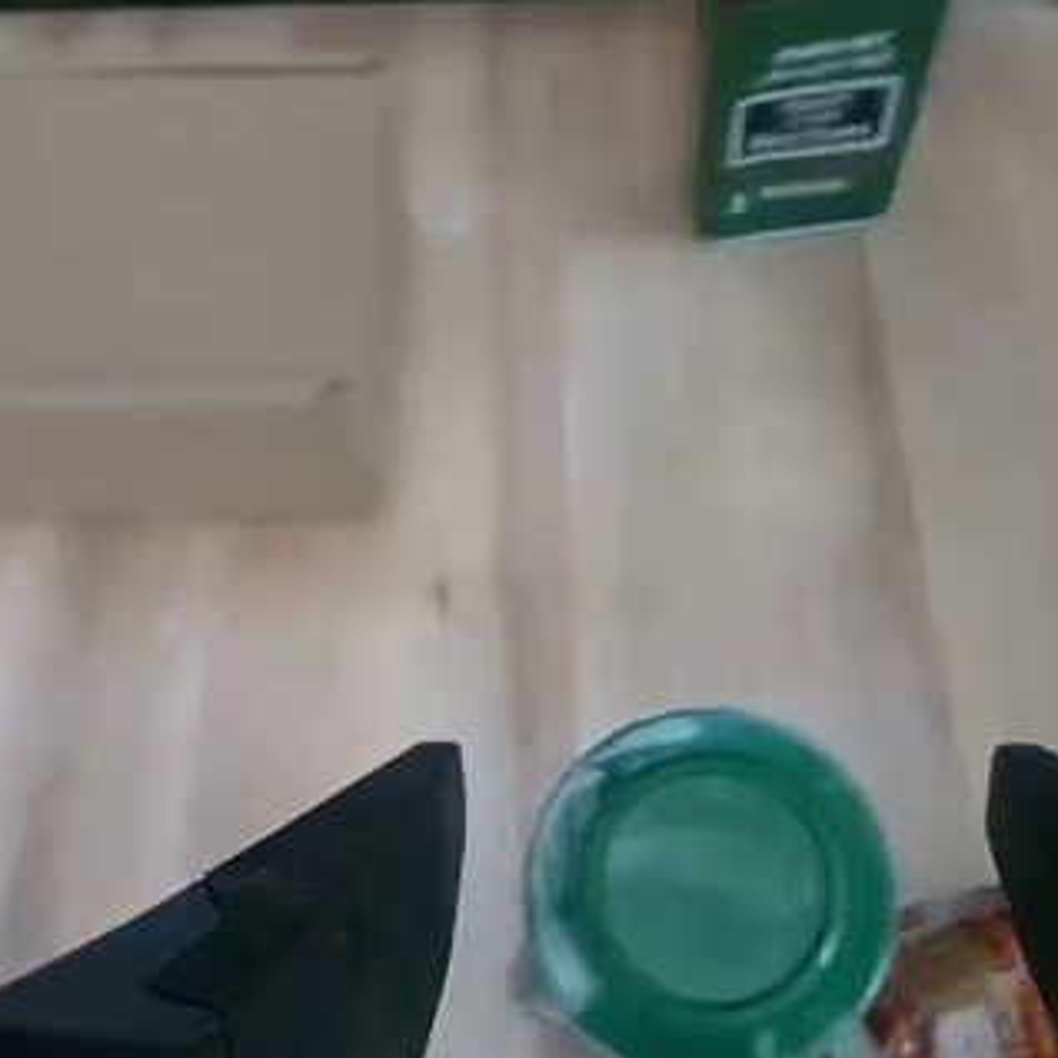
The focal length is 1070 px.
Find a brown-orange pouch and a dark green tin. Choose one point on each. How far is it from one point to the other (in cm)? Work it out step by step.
Brown-orange pouch: pixel (979, 1033), depth ≈ 20.5 cm
Dark green tin: pixel (813, 121), depth ≈ 27.6 cm
Difference across the image ≈ 20.9 cm
Depth difference = 27.6 − 20.5 = 7.1 cm
Straight-line distance = √(difference across the image² + depth difference²) = √(20.9² + 7.1²) = 22.1 cm
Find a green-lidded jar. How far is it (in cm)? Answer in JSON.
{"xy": [710, 896], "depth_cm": 12.4}
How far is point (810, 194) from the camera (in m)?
0.299
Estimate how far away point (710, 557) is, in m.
0.267
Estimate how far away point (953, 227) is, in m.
0.315
